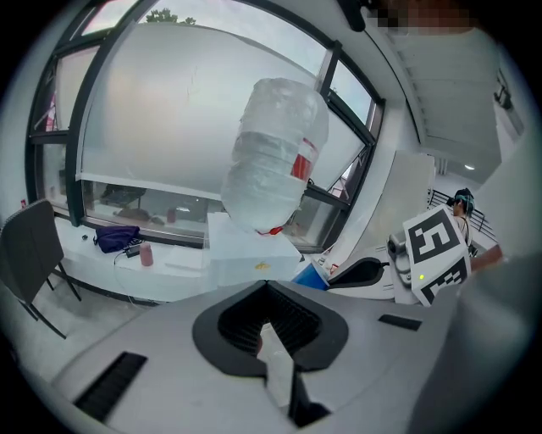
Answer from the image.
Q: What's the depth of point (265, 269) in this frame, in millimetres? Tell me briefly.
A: Point (265, 269) is at a depth of 349 millimetres.
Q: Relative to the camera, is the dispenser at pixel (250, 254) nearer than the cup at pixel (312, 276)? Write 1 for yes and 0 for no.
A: 0
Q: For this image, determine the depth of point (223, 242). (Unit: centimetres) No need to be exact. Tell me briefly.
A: In camera coordinates, point (223, 242) has a depth of 33 centimetres.
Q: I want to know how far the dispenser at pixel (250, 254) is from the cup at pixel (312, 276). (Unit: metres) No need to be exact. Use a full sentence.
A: In the real scene, the dispenser at pixel (250, 254) and the cup at pixel (312, 276) are separated by 0.17 metres, point to point.
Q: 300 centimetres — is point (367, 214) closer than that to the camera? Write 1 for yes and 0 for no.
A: 1
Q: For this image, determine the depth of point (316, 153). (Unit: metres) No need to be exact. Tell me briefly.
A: Point (316, 153) sits 0.33 metres from the camera.
